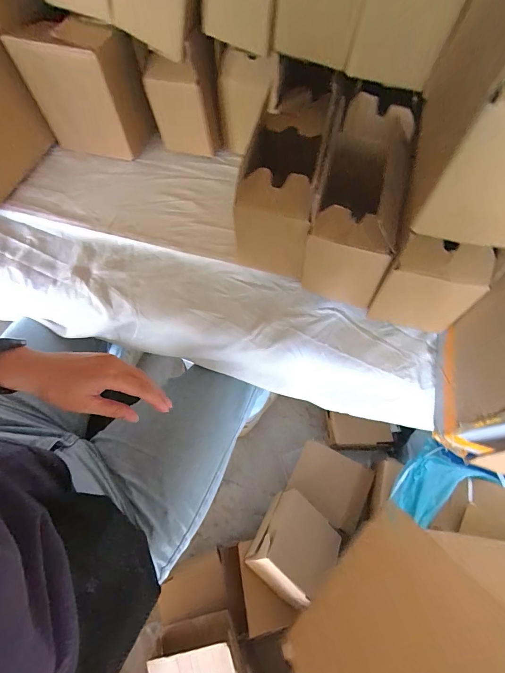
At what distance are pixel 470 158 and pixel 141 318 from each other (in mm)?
401

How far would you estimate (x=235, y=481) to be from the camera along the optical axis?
95.2cm

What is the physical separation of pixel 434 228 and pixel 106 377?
35.1 cm

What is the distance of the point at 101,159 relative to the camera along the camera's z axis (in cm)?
56.3

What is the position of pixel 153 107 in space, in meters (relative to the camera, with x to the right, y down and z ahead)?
(-0.176, -0.405, 0.573)

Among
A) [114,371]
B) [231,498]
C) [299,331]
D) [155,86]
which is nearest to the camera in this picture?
[114,371]

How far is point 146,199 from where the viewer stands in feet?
1.743

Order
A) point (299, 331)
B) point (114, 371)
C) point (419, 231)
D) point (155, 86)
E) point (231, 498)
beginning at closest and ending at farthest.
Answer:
point (419, 231)
point (114, 371)
point (299, 331)
point (155, 86)
point (231, 498)

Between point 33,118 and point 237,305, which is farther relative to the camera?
point 33,118

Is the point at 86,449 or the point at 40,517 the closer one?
the point at 40,517

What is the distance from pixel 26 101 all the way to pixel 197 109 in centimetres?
25.8

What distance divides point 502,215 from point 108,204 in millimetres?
524

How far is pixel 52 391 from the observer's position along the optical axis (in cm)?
33.5

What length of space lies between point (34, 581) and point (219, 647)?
1.753ft

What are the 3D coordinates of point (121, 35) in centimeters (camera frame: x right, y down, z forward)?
(-17.0, -39.0, 41.9)

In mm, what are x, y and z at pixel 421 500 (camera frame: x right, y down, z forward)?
(310, 302, 594)

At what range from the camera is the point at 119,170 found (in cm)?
55.4

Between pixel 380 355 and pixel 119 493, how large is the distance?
0.398m

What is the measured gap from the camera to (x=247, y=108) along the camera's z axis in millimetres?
564

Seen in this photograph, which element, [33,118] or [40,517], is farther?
[33,118]

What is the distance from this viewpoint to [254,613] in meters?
0.689

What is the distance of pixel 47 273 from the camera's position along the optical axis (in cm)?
48.0

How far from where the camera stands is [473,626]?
13.65 inches
